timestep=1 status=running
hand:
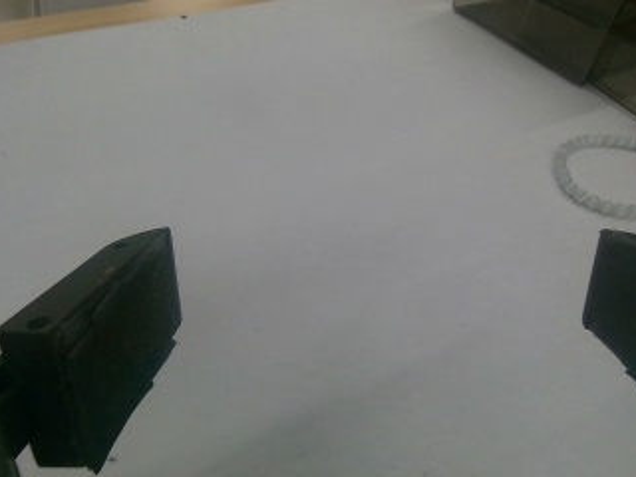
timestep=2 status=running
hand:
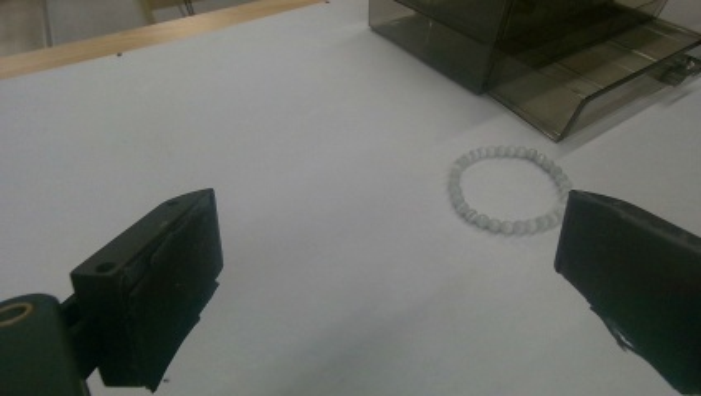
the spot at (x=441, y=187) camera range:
18.9 cm
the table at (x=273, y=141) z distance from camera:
21.6 cm
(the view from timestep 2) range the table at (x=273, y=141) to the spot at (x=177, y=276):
15.4 cm
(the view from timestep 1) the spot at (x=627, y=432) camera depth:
12.6 cm
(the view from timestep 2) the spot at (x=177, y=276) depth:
7.1 cm
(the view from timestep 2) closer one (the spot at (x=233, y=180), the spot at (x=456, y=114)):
The spot at (x=233, y=180)
